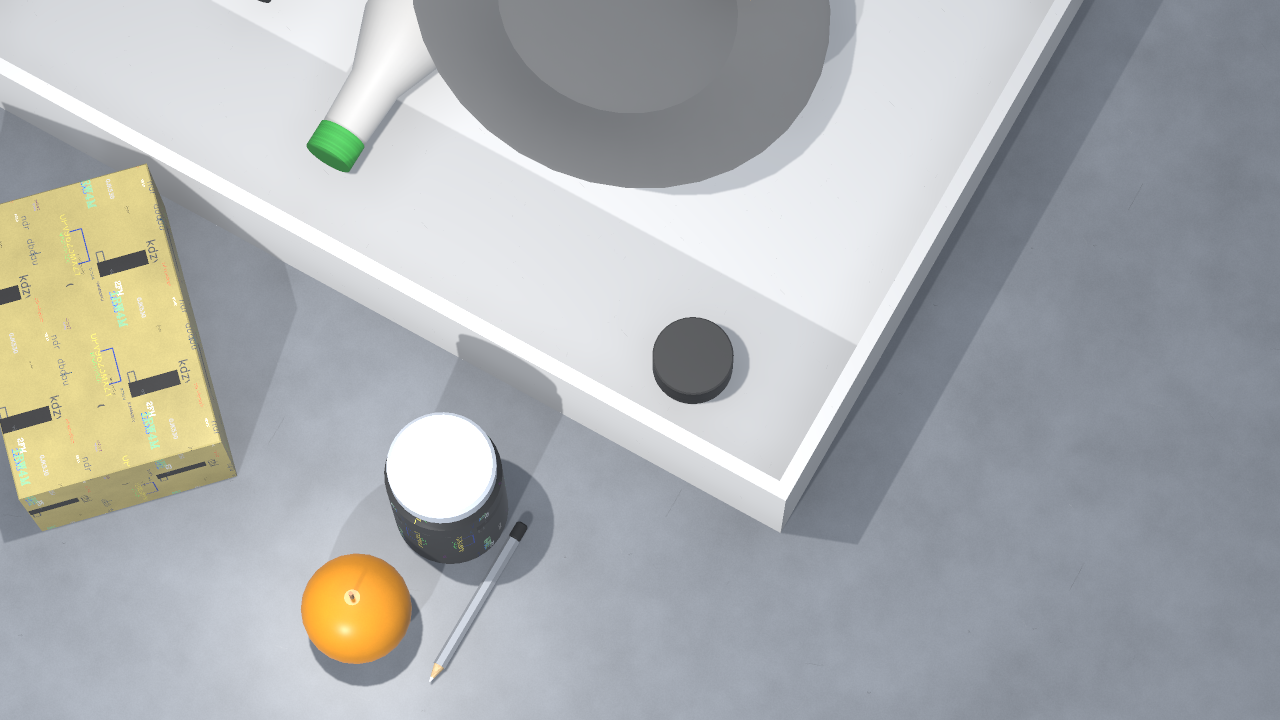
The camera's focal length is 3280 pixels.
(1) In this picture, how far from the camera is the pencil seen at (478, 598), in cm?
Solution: approximately 189 centimeters
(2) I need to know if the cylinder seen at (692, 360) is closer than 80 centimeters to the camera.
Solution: no
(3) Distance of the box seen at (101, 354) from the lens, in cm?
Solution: approximately 187 centimeters
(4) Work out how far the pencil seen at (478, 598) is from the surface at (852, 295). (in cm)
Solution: approximately 29 centimeters
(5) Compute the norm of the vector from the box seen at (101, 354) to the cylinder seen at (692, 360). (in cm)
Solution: approximately 34 centimeters
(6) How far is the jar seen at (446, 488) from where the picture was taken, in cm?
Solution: approximately 181 centimeters
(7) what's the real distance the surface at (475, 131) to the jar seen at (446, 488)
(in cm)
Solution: approximately 27 centimeters
